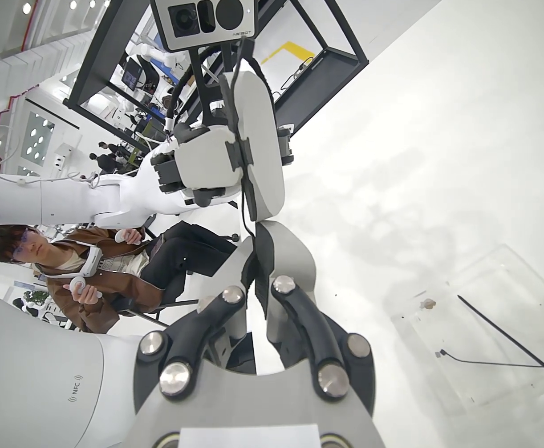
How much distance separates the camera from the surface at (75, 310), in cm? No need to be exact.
84 cm
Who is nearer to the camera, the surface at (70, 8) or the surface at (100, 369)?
the surface at (100, 369)
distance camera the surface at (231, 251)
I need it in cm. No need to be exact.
106 cm
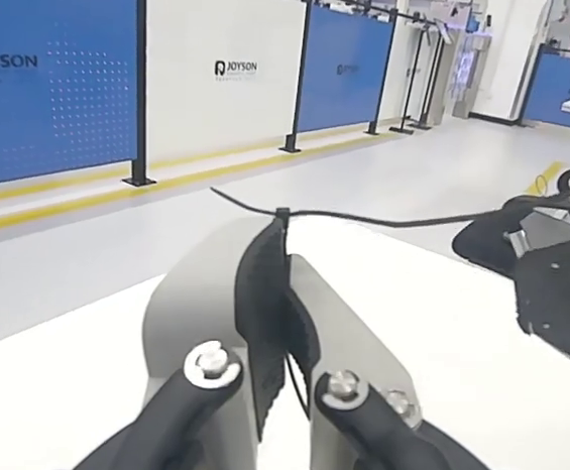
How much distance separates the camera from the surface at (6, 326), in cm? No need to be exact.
136 cm
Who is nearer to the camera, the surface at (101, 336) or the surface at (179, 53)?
the surface at (101, 336)
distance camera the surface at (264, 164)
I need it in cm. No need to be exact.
329 cm
